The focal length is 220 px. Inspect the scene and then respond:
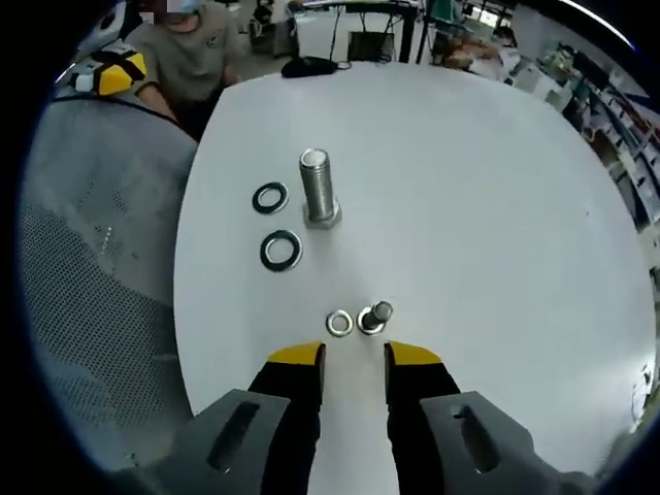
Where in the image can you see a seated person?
(191, 52)

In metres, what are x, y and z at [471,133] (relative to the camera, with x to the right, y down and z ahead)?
(0.186, -0.171, 0.252)

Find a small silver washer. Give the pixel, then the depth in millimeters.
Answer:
[339,323], 150 millimeters

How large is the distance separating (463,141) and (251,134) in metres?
0.287

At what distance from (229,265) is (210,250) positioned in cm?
2.9

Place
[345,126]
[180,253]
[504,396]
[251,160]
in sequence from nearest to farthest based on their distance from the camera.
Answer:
[504,396], [180,253], [251,160], [345,126]

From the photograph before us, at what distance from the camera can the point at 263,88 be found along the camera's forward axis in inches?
12.37

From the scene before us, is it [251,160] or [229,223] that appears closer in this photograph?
[229,223]

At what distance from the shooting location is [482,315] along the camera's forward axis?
0.149m

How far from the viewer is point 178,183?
0.740 feet

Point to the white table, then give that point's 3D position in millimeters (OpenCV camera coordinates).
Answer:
(464, 205), at (119, -43, 194)

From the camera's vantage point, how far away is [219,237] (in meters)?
0.180

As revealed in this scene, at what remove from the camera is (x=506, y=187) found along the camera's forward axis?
0.684 feet

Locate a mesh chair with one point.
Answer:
(93,258)

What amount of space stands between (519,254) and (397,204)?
13.9 cm

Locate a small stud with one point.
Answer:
(372, 318)

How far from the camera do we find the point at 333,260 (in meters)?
0.170

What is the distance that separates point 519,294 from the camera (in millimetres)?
154

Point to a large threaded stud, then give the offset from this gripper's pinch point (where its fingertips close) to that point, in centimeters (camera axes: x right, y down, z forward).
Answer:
(321,185), offset (-2.8, -9.7, 1.0)

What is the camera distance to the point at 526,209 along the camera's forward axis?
195 millimetres

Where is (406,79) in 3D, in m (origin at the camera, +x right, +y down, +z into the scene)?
(0.120, -0.336, 0.326)

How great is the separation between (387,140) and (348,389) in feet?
0.825

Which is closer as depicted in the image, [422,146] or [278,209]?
[278,209]
